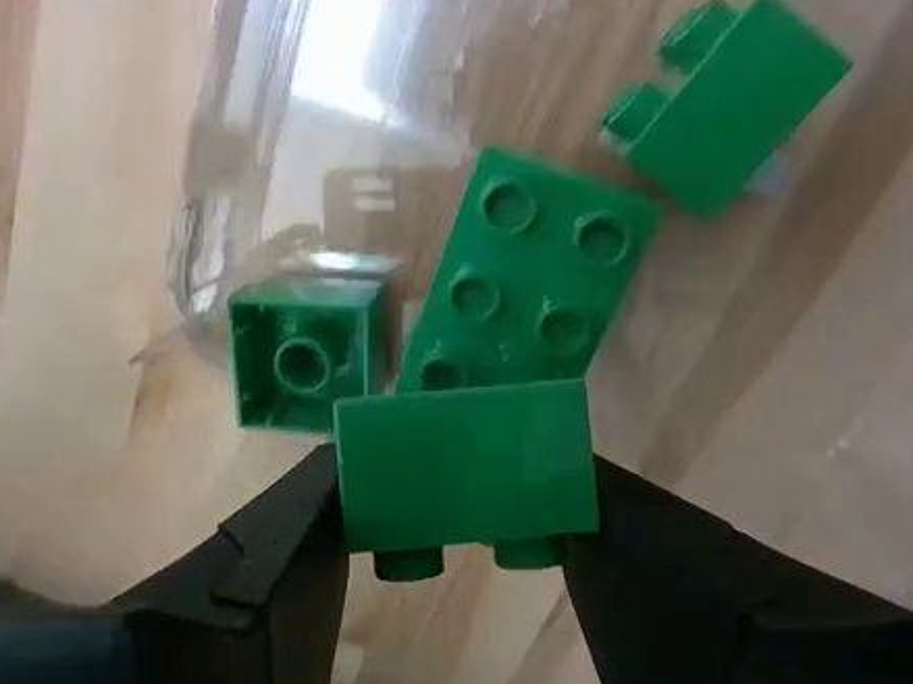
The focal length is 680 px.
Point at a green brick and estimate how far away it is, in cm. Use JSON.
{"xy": [550, 235], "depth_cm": 11.7}
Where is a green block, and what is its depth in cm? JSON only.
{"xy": [697, 132], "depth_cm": 11.4}
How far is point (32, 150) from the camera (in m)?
0.17
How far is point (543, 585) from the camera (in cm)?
20.1
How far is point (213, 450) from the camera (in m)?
0.20
